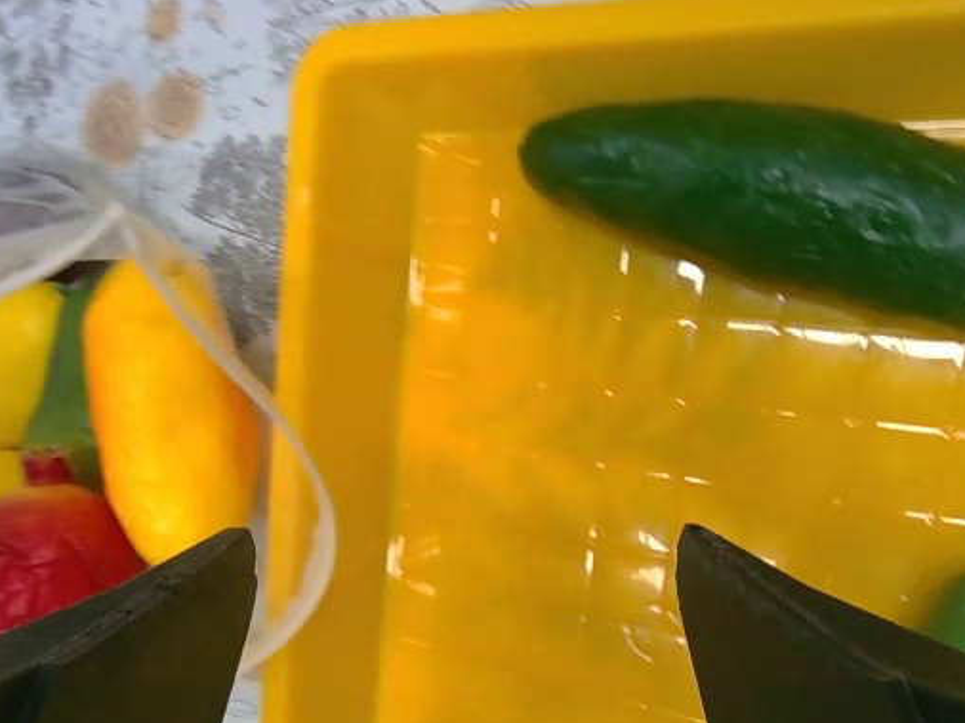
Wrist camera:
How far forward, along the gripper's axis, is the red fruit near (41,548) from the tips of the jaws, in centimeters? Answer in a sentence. The gripper's remaining advance to be level with the red fruit near (41,548) is 5.5 cm.
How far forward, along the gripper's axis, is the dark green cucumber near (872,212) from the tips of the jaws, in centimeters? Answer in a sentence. The gripper's remaining advance to be level with the dark green cucumber near (872,212) is 8.5 cm.
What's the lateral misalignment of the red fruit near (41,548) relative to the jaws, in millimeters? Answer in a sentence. Seen from the wrist camera, the red fruit near (41,548) is offset from the fingertips by 145 mm to the left.
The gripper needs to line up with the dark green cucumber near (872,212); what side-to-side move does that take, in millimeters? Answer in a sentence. With respect to the gripper tips, the lateral displacement of the dark green cucumber near (872,212) is 101 mm to the right.
